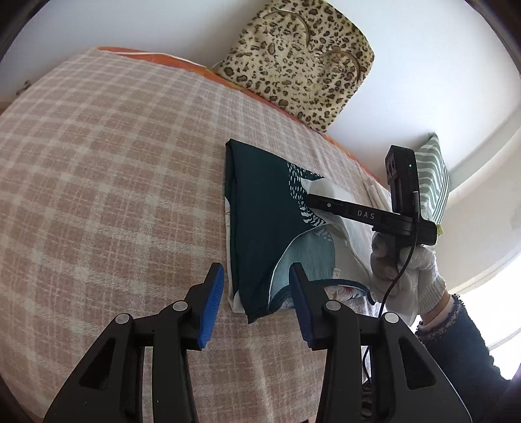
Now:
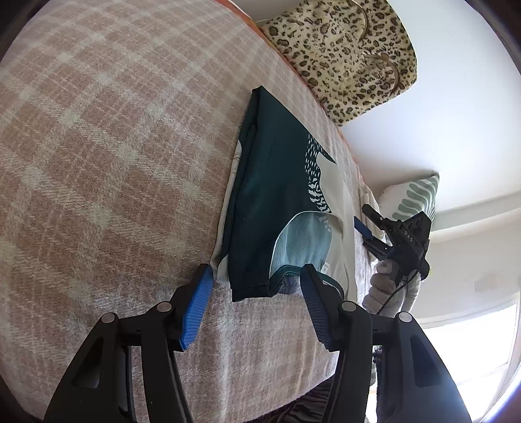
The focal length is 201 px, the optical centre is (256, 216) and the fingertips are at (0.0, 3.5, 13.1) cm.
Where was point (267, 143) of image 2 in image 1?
[249, 189]
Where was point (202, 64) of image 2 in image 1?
[175, 141]
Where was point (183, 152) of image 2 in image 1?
[184, 224]
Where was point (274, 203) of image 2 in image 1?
[268, 238]
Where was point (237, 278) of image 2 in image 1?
[247, 305]
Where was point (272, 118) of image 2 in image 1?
[248, 165]
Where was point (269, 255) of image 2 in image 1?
[268, 282]
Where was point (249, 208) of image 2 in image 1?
[247, 249]
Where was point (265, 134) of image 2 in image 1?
[244, 183]
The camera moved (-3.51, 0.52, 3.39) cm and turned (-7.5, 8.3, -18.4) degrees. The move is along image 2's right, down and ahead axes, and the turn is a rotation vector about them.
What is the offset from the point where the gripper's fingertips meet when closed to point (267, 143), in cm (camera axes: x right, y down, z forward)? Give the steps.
Same point in image 1: (249, 189)
Lens distortion: small
With the camera's turn undone = (249, 189) rotated by (7.5, -8.3, 18.4) degrees = (233, 156)
Disparity in x = 233 - 267 = -34 px
Pixels from centre = 233 - 256 = -23 px
Depth = (focal length * move right - pixels from centre * move ahead) / disparity = (201 * (-3.51) - (-23) * 3.39) / (-34) = (-705.51 - (-77.97)) / (-34) = -627.54 / (-34) = 18.5 cm
Right of the camera ~ 1.1 cm
Down from the camera ~ -7.1 cm
Offset = (right, down, depth) - fingertips = (1.1, -7.1, 18.5) - (0.0, 3.5, 13.1) = (1.1, -10.6, 5.4) cm
Would the fingertips close on that exact spot? no
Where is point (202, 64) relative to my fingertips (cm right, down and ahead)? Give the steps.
Same point in image 1: (175, 141)
Lens distortion: too large to triangulate
Depth by eye ~ 15.6 cm
Right of the camera ~ -5.5 cm
Down from the camera ~ -15.4 cm
Offset = (right, down, depth) - fingertips = (-5.5, -15.4, 15.6) - (0.0, 3.5, 13.1) = (-5.5, -18.9, 2.5) cm
Would the fingertips close on that exact spot? no
